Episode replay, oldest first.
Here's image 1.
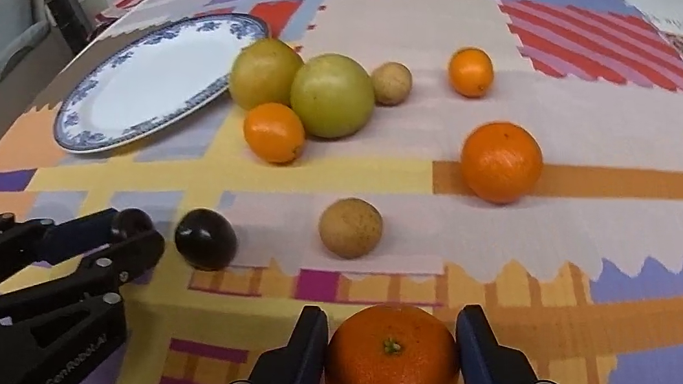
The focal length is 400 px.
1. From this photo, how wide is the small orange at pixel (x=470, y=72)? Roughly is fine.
31mm
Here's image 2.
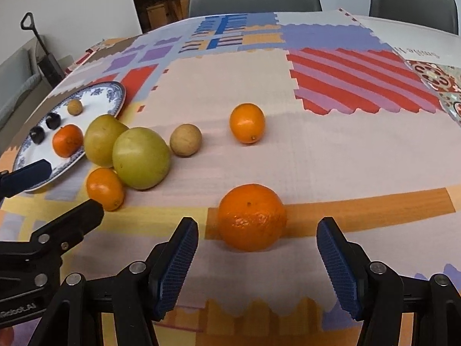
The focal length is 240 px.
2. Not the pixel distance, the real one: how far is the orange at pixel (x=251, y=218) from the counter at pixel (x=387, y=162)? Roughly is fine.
128mm
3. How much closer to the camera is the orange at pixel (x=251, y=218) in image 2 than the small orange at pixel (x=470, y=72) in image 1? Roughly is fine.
118mm
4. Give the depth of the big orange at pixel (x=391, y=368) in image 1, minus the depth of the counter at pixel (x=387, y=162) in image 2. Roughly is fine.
-78mm
